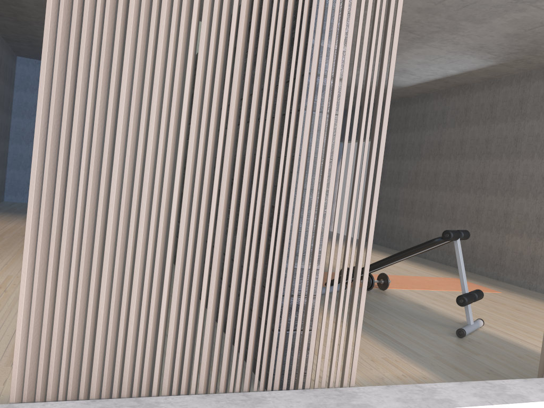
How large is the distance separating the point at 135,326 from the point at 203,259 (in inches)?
11.2

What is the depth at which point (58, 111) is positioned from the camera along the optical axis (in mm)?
1304

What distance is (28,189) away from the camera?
30.1ft

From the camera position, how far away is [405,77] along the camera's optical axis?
7.18 metres

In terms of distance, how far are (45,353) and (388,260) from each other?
292 centimetres

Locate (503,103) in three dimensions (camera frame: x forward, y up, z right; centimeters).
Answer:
(646, 137, 318)

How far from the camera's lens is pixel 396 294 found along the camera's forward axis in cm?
463

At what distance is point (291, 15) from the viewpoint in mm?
1515

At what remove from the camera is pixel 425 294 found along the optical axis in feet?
15.7

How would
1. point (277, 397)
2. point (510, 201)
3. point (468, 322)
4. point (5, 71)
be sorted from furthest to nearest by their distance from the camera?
point (5, 71)
point (510, 201)
point (468, 322)
point (277, 397)

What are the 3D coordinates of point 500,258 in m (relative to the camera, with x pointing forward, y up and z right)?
(6.27, -0.73, 3.04)

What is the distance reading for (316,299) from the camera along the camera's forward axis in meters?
1.61

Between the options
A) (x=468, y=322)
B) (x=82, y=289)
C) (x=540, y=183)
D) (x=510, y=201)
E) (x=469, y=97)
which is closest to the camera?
(x=82, y=289)

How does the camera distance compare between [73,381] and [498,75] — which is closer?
[73,381]

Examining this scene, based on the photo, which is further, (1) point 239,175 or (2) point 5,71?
(2) point 5,71

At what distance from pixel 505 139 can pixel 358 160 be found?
5595mm

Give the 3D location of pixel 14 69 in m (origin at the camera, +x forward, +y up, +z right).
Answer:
(8.82, 2.52, -4.82)

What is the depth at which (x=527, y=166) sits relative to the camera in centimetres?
601

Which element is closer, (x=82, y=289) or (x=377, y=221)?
(x=82, y=289)

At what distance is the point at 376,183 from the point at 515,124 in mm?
5499

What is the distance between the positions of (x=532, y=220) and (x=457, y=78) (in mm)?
2346

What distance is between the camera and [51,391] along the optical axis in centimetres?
134

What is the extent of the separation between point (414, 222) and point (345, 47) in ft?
20.8
